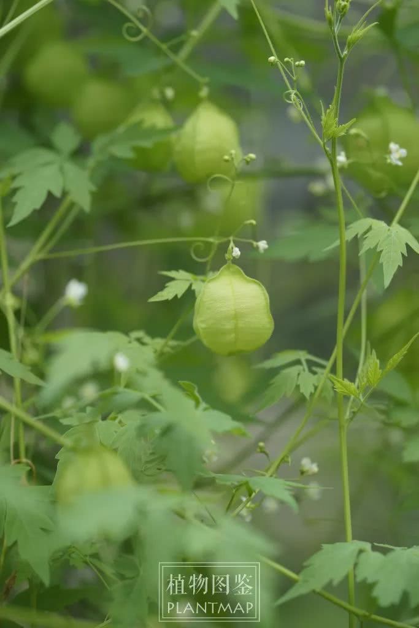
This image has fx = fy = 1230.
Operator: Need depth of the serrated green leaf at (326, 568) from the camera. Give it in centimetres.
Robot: I'd say 37.1 cm.
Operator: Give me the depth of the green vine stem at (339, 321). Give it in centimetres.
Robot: Maybe 42.6 cm.
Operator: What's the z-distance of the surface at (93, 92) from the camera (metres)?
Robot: The depth is 0.601 m.
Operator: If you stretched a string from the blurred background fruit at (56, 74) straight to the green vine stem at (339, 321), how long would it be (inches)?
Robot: Approximately 10.3 in.
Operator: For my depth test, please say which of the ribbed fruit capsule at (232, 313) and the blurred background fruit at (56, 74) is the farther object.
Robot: I think the blurred background fruit.
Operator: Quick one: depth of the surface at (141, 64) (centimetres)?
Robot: Somewhere near 55.4 cm.
